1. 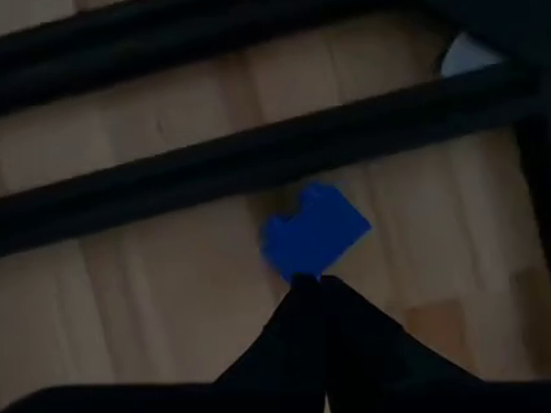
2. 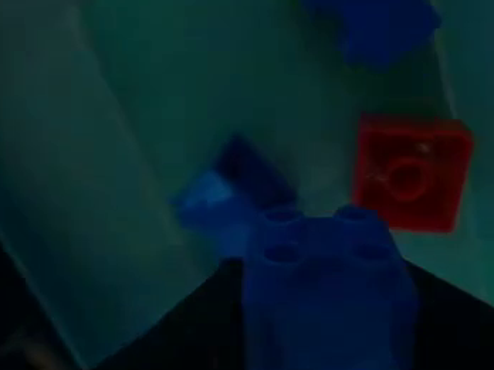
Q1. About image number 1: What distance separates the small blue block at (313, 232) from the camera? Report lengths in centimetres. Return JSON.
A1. {"result_cm": 13.8}

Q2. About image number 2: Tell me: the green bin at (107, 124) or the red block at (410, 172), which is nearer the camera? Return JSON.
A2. {"result": "red block"}

